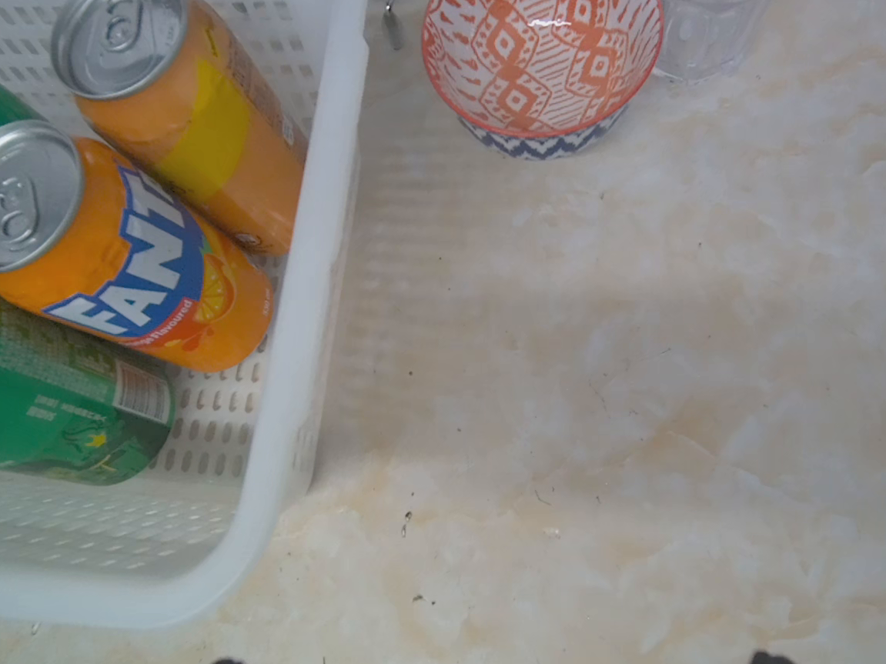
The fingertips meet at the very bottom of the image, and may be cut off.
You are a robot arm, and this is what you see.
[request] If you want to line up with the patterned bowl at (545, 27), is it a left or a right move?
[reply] Right.
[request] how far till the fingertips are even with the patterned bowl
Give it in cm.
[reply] ~27.7 centimeters.
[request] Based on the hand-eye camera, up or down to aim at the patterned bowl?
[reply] Up.
